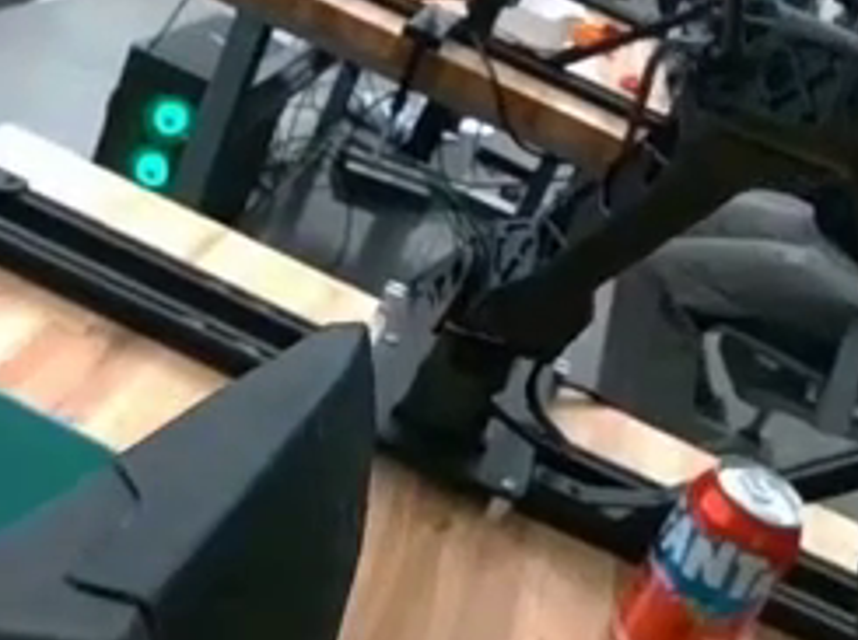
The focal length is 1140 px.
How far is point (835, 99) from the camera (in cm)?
41.8
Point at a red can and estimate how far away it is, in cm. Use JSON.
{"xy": [723, 550], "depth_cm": 58.0}
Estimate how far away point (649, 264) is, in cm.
221.6
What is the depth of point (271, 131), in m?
2.40
